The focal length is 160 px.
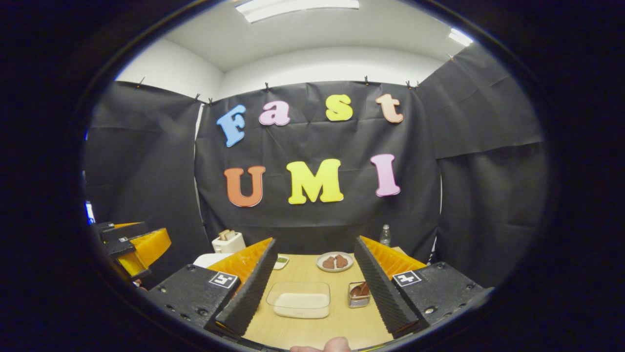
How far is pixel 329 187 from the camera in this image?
102.9 cm

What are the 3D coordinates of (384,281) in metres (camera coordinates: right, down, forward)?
(0.041, 0.068, 0.066)

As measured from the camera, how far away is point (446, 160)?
0.87 m

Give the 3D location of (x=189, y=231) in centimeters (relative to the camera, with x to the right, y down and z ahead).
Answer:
(-86.3, 41.3, 77.3)

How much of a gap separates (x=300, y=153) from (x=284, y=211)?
45.2cm

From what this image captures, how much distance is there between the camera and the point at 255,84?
4.602 ft

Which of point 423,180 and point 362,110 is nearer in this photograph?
point 423,180

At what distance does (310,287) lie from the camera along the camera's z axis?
0.53 meters

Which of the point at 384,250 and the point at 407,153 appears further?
the point at 407,153

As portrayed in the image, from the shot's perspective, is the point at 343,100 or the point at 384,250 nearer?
the point at 384,250

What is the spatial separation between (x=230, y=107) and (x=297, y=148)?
703mm

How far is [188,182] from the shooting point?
81.0 centimetres

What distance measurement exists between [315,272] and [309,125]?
3.459 feet

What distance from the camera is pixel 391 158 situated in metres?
1.01

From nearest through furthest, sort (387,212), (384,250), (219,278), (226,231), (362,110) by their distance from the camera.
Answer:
(219,278) < (384,250) < (226,231) < (387,212) < (362,110)

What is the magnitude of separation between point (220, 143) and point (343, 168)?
0.93 metres

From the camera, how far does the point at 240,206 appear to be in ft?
3.29

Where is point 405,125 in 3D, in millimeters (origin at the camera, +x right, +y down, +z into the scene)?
(735, -486, 1044)

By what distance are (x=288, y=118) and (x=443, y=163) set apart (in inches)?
49.20

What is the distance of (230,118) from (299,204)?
0.91 m

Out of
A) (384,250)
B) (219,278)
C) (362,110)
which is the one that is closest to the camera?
(219,278)

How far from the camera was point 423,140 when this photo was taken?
3.342 ft

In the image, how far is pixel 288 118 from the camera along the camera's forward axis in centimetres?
107.8
